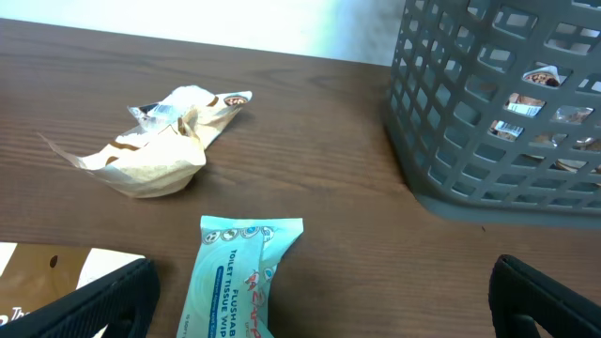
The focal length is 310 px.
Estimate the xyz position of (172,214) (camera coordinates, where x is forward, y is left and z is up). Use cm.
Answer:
(27.3, 11.7, -4.1)

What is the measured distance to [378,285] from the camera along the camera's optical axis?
249 mm

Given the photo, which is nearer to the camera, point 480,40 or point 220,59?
point 480,40

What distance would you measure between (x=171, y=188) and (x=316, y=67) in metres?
0.37

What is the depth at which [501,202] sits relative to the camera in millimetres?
281

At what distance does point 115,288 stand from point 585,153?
0.31 metres

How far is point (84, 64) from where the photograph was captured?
1.463 feet

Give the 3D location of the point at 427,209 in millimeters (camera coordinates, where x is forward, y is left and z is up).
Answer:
(320, -132, -43)

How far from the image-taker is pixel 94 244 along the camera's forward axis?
242mm

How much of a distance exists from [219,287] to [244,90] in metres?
0.33

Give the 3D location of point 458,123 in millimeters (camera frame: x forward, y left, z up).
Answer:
(240, -124, 36)

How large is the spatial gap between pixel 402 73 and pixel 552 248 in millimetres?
239

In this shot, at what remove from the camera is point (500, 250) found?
293mm

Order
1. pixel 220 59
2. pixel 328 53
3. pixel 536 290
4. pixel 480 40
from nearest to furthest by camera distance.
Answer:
pixel 536 290 < pixel 480 40 < pixel 220 59 < pixel 328 53

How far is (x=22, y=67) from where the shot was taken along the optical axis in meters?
0.42

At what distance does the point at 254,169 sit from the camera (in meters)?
0.33

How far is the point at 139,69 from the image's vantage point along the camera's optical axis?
457 millimetres

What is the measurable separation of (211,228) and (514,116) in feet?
0.76

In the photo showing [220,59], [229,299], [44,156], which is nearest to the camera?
[229,299]

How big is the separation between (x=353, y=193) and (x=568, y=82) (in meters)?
0.19

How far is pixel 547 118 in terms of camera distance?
0.673 ft

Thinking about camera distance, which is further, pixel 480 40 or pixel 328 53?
pixel 328 53

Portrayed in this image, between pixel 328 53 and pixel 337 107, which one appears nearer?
pixel 337 107
